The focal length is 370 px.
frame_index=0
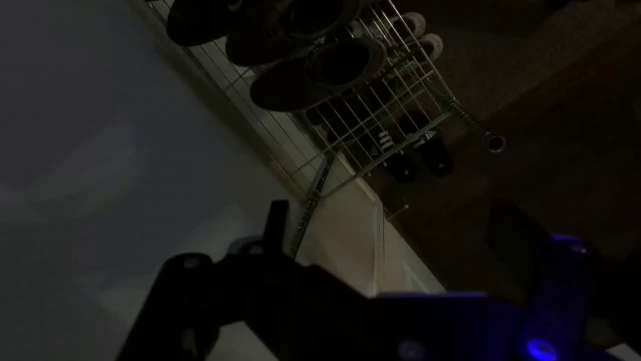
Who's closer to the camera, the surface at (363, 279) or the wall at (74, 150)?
wall at (74, 150)
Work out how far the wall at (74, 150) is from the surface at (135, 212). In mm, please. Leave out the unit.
89
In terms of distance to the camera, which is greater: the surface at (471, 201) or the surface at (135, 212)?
surface at (471, 201)
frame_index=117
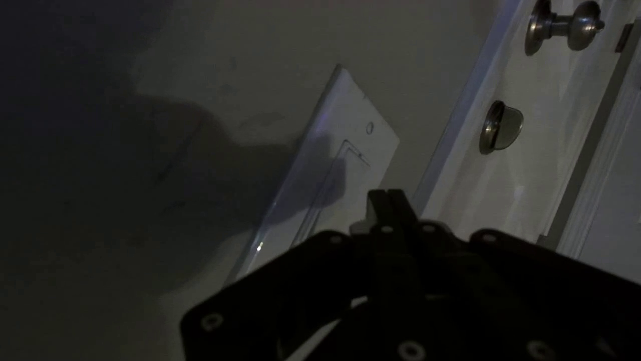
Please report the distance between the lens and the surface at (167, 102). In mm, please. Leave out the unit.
124
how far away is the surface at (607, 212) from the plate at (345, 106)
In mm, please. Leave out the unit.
1401
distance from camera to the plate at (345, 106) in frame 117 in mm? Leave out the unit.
191
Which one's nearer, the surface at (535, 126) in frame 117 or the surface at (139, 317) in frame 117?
surface at (139, 317) in frame 117
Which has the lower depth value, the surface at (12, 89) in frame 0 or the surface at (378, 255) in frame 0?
surface at (12, 89) in frame 0
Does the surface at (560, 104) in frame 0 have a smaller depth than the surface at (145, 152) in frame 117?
nope
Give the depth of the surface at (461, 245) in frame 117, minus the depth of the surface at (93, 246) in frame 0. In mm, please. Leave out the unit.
-227
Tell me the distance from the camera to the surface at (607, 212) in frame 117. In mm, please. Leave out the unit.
1223
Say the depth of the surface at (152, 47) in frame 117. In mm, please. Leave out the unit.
116
